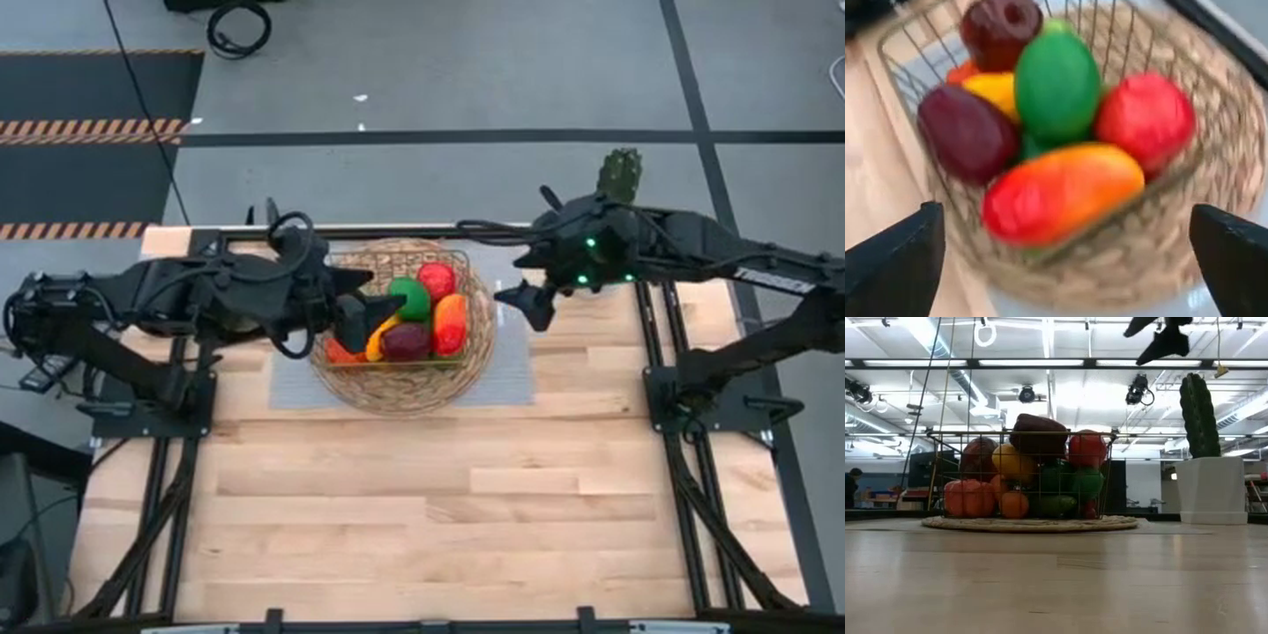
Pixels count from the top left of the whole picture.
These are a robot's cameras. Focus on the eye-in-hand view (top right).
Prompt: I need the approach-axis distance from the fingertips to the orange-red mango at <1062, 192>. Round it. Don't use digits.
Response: Fifteen centimetres.

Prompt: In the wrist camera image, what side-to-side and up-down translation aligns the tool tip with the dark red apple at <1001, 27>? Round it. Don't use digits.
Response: Four centimetres to the left, three centimetres up.

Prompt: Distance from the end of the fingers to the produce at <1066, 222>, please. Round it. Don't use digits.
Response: Sixteen centimetres.

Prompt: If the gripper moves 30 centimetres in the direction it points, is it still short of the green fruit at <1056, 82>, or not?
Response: No.

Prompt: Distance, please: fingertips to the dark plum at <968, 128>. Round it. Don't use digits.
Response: Twenty centimetres.

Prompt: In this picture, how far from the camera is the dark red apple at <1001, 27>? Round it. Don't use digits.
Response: Thirty-six centimetres.

